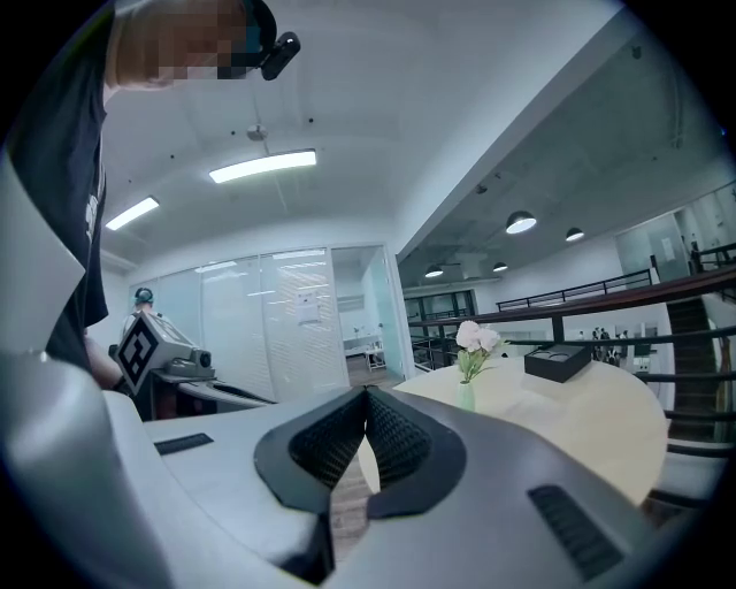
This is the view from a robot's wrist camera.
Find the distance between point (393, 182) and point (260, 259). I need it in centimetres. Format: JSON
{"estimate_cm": 248.2}
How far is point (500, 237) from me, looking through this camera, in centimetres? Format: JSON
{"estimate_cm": 454.2}
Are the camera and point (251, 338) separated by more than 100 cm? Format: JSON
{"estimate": true}
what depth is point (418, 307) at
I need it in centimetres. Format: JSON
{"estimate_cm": 469.3}
